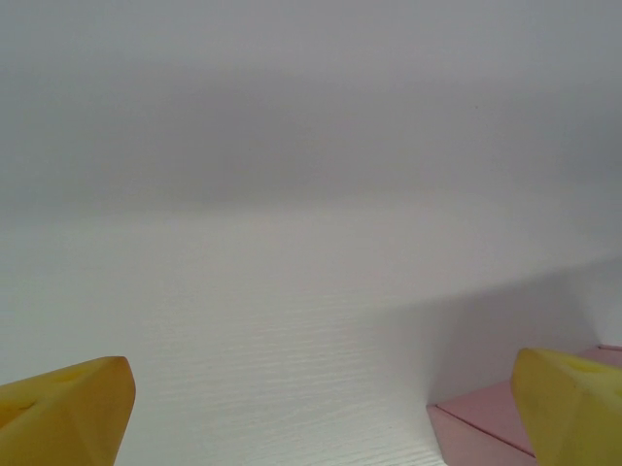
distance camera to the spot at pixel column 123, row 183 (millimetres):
250
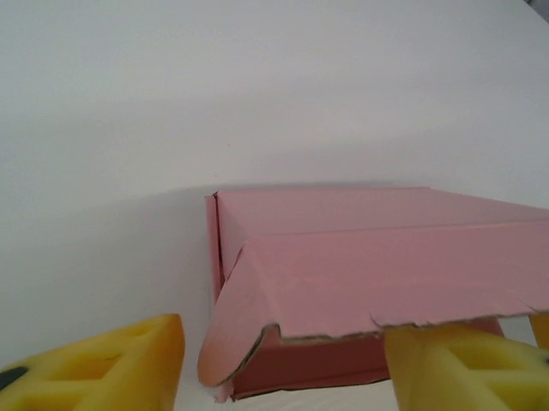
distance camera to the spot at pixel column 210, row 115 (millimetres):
276
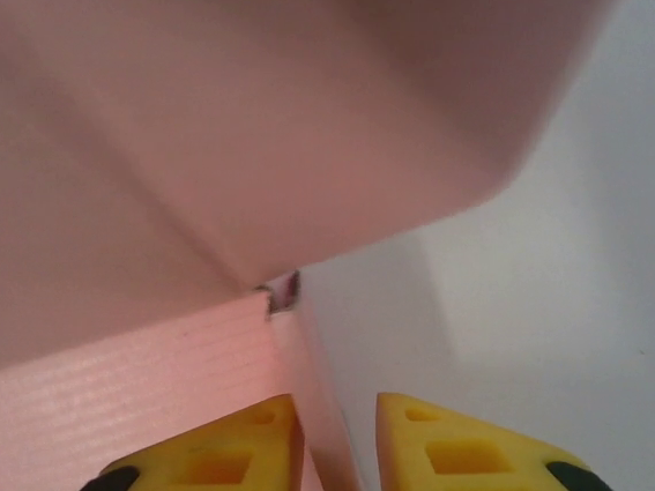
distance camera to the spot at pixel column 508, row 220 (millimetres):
102
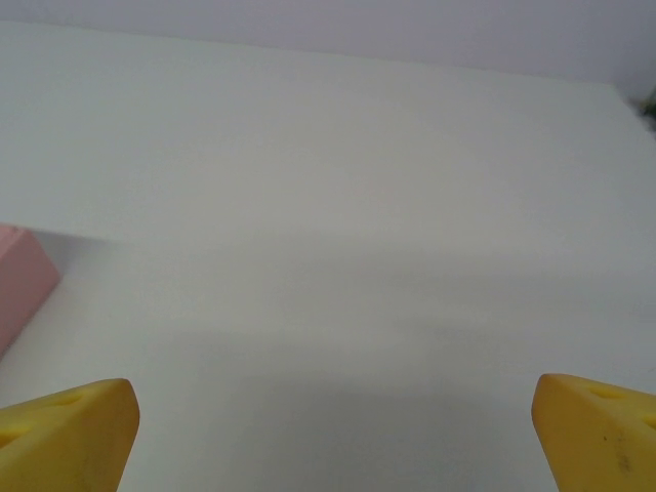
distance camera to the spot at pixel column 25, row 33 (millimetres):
421
